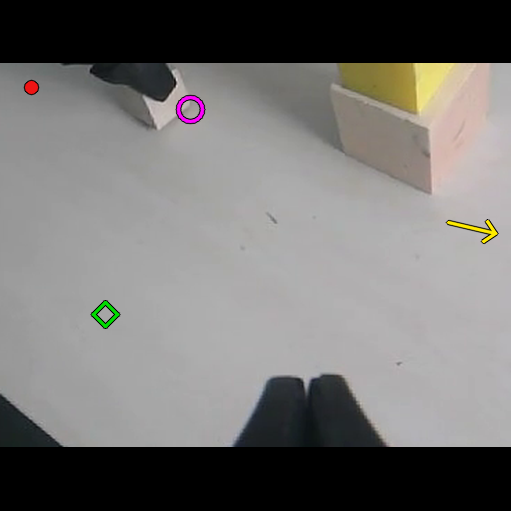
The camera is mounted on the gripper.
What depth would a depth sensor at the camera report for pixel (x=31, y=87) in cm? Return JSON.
{"answer_cm": 65.7}
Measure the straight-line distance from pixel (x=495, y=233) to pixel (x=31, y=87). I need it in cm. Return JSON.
{"answer_cm": 44.6}
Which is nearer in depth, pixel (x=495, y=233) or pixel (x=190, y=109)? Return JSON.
{"answer": "pixel (x=495, y=233)"}
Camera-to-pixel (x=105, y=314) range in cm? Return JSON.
{"answer_cm": 51.9}
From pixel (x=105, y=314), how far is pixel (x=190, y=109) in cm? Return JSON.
{"answer_cm": 19.4}
